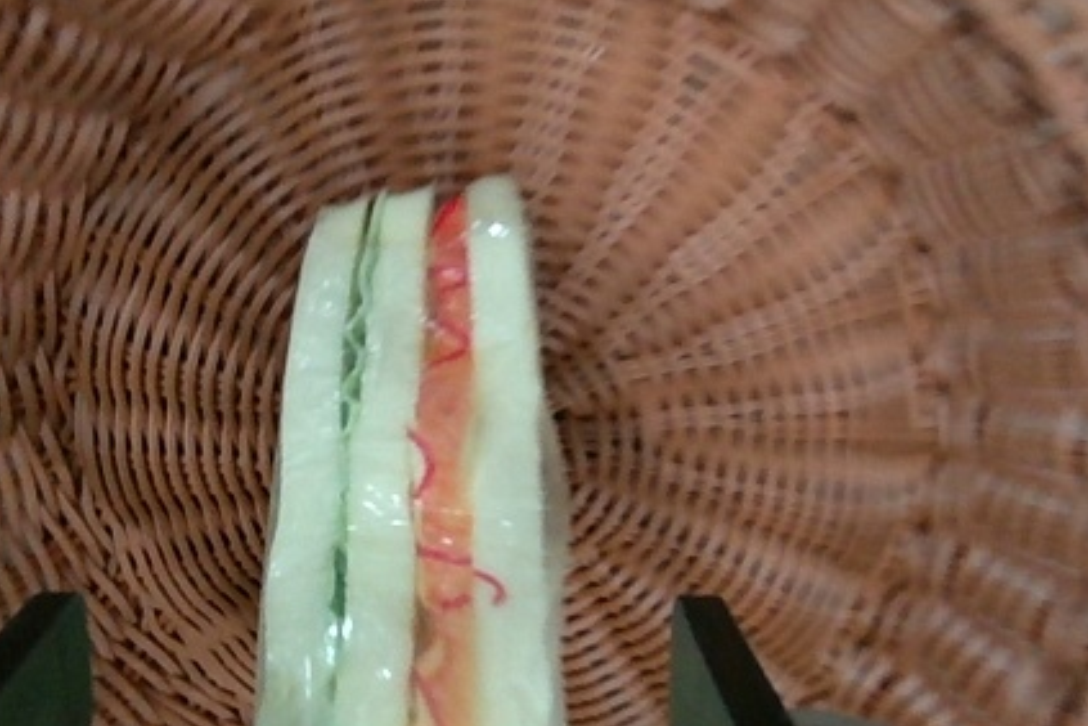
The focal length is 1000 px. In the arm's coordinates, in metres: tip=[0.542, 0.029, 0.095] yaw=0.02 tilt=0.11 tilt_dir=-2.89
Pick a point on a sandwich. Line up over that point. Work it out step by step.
Sandwich: at (417, 511)
Where the gripper would land: (396, 587)
Error right in the picture ≈ 0.003 m
Error up in the picture ≈ 0.010 m
Picture right, in the arm's axes = (cos(yaw), sin(yaw)) = (cos(0.02), sin(0.02)) = (1.000, 0.020)
Picture up, in the arm's axes = (-sin(yaw), cos(yaw)) = (-0.020, 1.000)
Move = error right × picture right + error up × picture up = 0.003 × (1.000, 0.020) + 0.010 × (-0.020, 1.000) = (0.003, 0.010) m
New position = tip + move = (0.542, 0.029) + (0.003, 0.010) = (0.545, 0.039) m
Length of the move = √(0.003² + 0.010²) = 0.010 m
Lined up before moving (within 0.02 m)? 0.010 < 0.02, so yes
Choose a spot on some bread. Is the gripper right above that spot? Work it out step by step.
Bread: at (374, 665)
Where the gripper would land: (396, 587)
Error right in the picture ≈ -0.002 m
Error up in the picture ≈ -0.011 m
Picture right, in the arm's axes = (cos(yaw), sin(yaw)) = (cos(0.02), sin(0.02)) = (1.000, 0.020)
Picture up, in the arm's axes = (-sin(yaw), cos(yaw)) = (-0.020, 1.000)
Move = error right × picture right + error up × picture up = -0.002 × (1.000, 0.020) + (-0.011) × (-0.020, 1.000) = (-0.002, -0.011) m
New position = tip + move = (0.542, 0.029) + (-0.002, -0.011) = (0.540, 0.018) m
Length of the move = √((-0.002)² + (-0.011)²) = 0.011 m
Lined up (within 0.02 m)? 0.011 < 0.02, so yes
